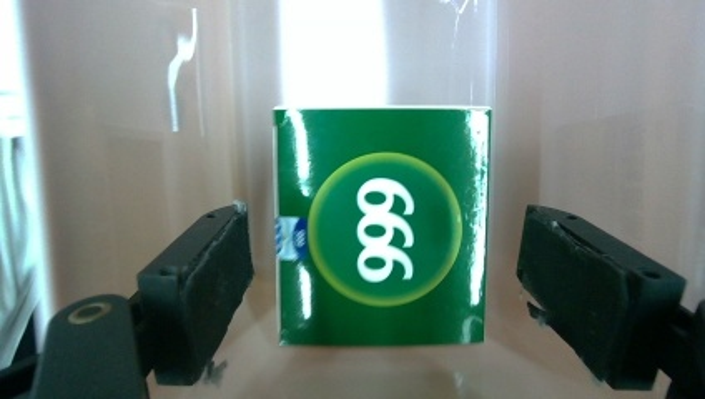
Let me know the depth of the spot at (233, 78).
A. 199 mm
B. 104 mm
A. 199 mm
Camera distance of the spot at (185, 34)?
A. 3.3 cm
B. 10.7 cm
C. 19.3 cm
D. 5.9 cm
C. 19.3 cm
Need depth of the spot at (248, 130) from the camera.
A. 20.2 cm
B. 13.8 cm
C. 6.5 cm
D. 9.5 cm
A. 20.2 cm
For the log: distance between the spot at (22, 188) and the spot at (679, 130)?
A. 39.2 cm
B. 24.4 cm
A. 39.2 cm
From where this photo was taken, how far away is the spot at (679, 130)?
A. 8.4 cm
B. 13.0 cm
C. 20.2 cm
C. 20.2 cm
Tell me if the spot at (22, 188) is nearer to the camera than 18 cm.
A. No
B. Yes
A. No
